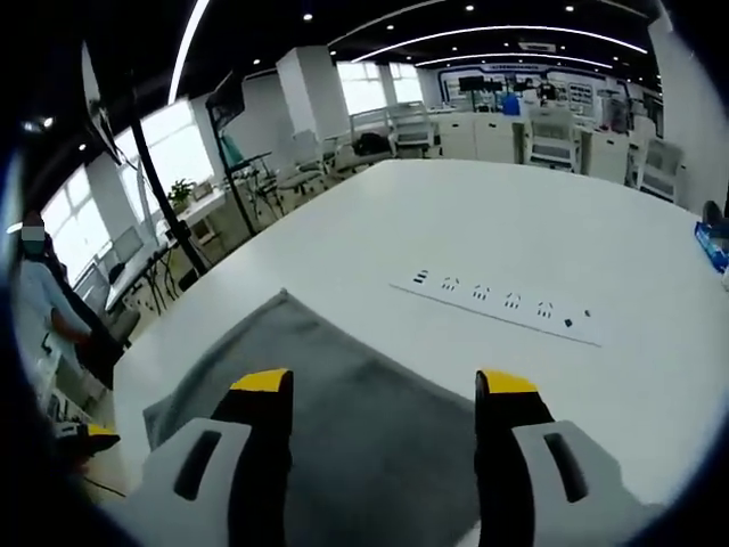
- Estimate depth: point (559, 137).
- Depth: 149.3 cm.
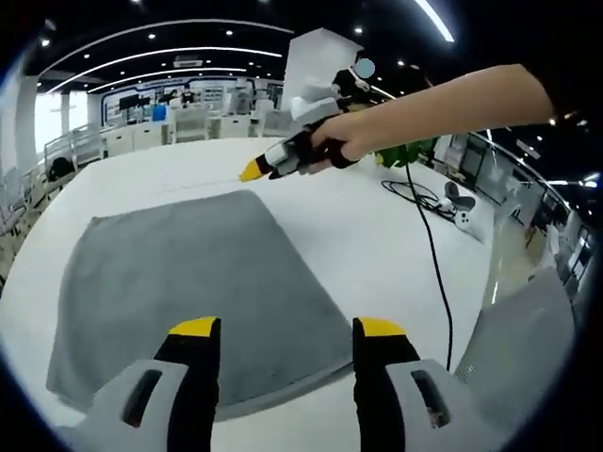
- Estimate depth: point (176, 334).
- Depth: 7.7 cm.
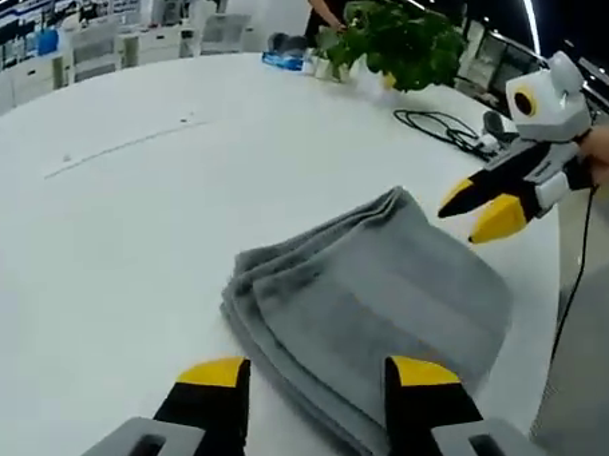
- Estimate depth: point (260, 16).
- Depth: 247.1 cm.
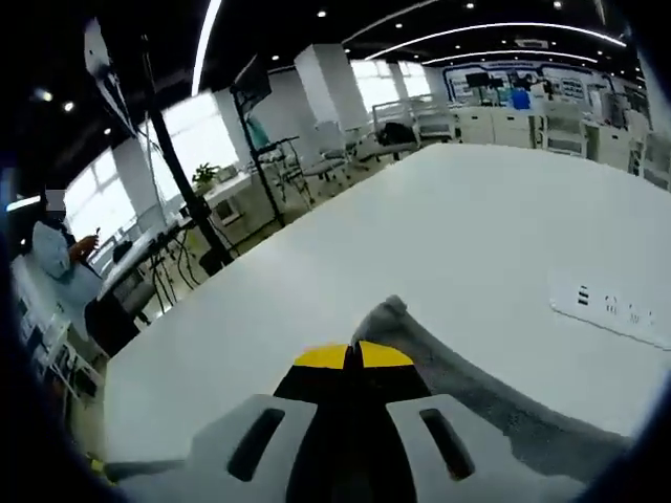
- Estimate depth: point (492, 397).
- Depth: 9.3 cm.
